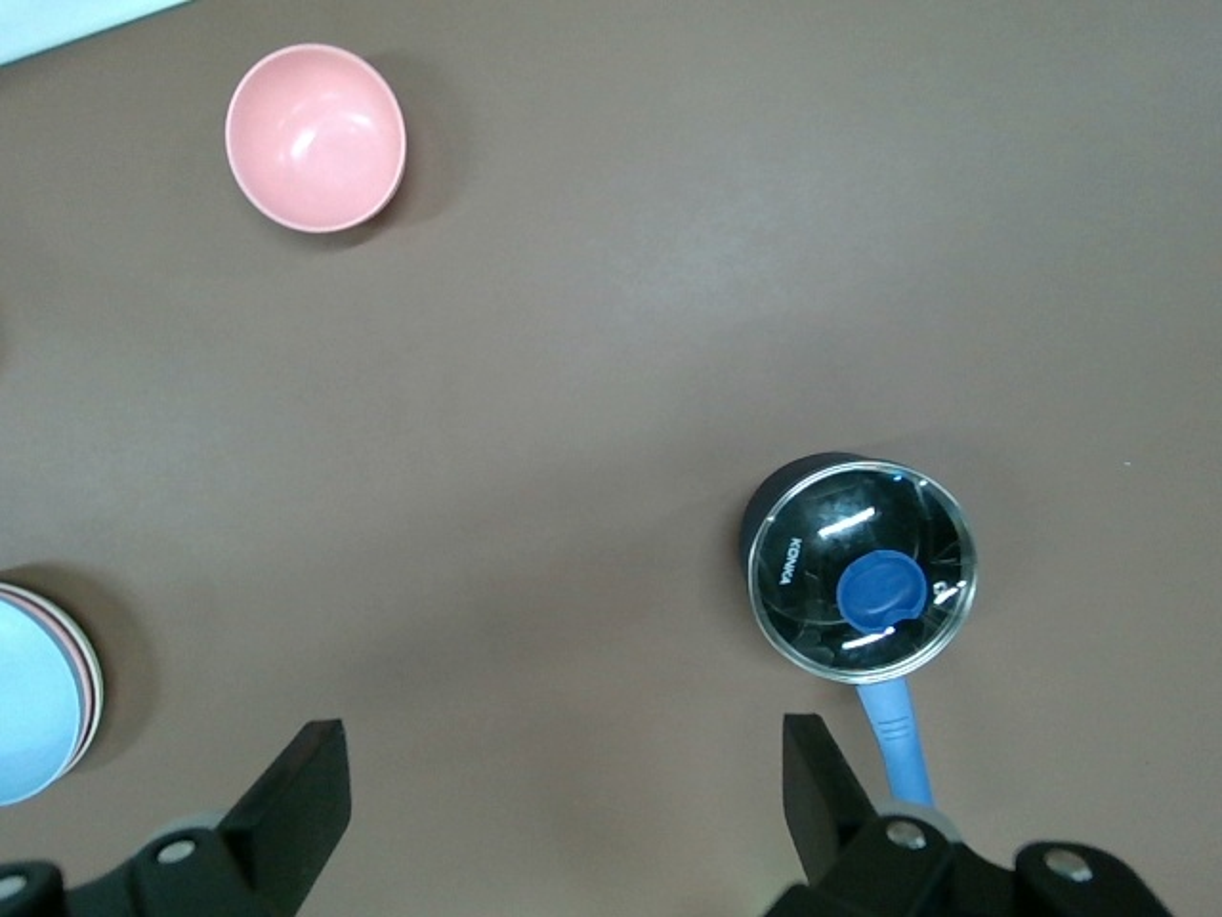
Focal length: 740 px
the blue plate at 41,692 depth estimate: 63.1cm
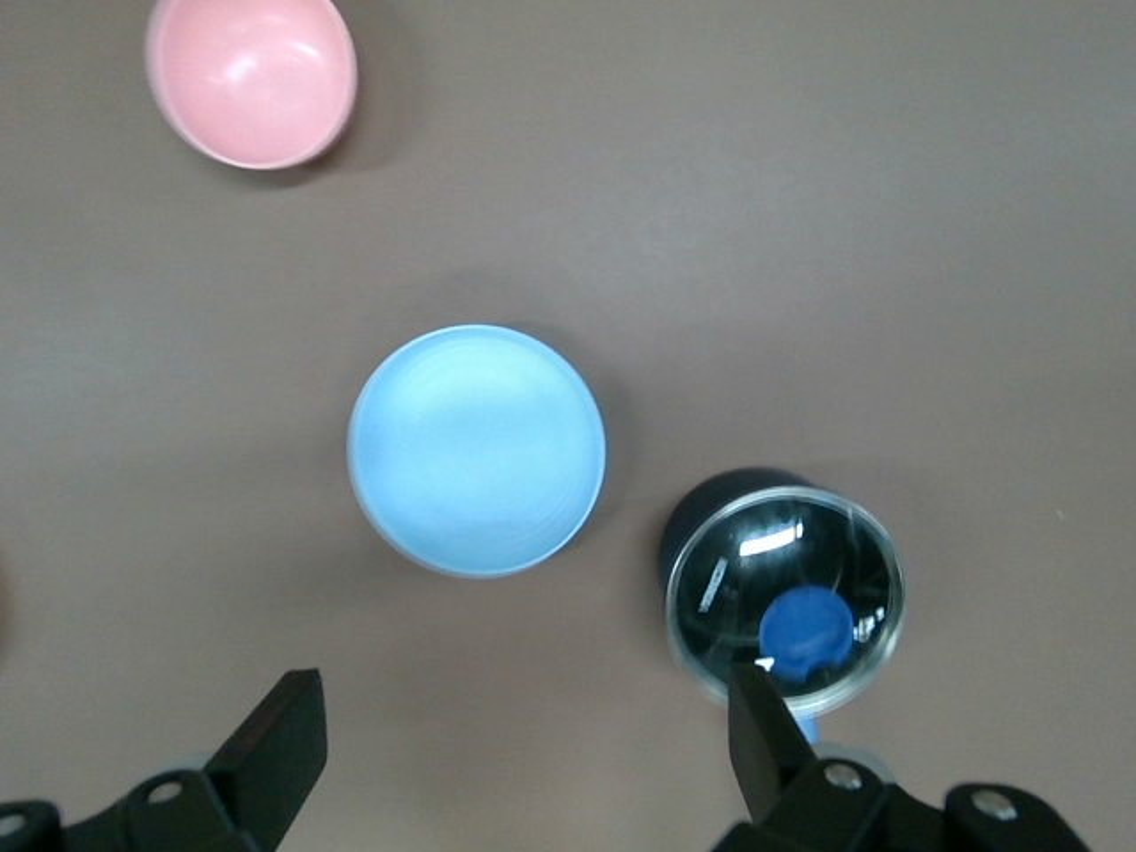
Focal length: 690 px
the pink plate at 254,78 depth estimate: 50.4cm
